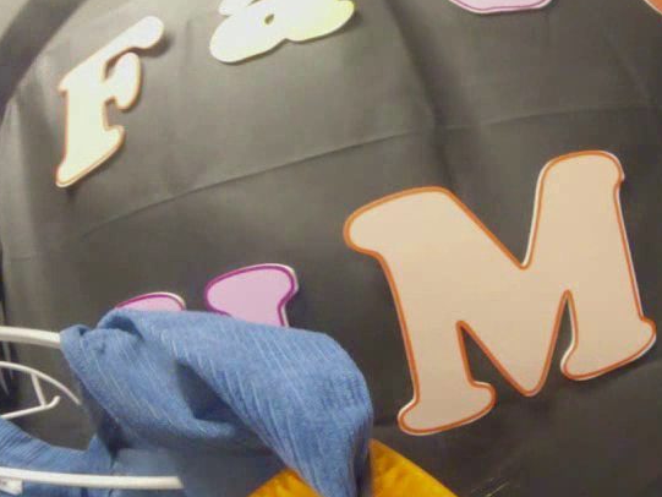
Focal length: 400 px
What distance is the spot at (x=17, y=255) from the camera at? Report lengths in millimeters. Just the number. 566
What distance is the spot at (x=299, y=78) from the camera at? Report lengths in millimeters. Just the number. 493
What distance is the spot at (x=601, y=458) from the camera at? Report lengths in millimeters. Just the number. 344
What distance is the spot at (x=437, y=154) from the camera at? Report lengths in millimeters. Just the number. 436
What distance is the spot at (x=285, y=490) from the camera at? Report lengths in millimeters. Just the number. 94
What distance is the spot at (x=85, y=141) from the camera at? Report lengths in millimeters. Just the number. 560
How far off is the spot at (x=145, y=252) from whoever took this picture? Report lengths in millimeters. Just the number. 501
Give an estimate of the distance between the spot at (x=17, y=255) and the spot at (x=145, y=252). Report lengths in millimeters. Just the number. 339
